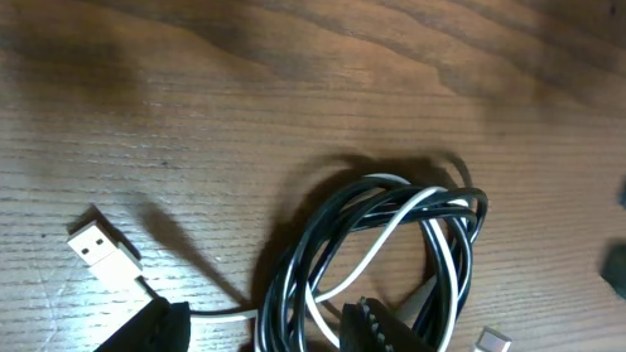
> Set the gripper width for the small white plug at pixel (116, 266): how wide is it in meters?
About 0.015 meters.
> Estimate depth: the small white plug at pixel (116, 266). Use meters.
About 0.152 meters.
